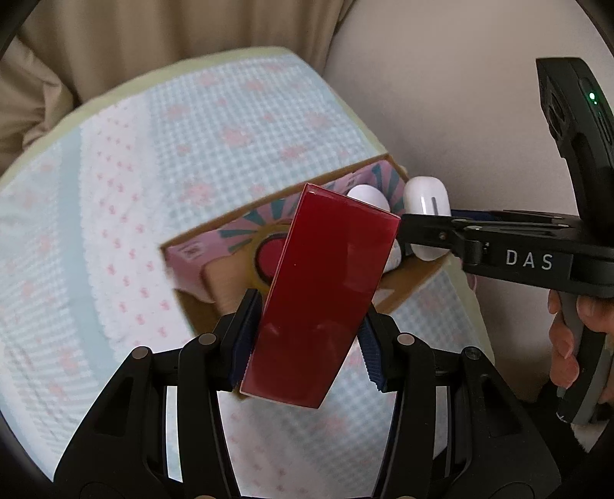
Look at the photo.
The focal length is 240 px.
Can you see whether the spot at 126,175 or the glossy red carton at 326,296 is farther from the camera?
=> the spot at 126,175
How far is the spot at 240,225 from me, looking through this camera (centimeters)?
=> around 25.1 cm
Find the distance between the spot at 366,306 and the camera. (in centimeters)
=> around 9.4 cm
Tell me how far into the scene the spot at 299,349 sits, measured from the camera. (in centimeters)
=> around 9.6 cm
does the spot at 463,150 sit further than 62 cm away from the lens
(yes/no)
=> no
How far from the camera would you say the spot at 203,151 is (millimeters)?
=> around 340 mm
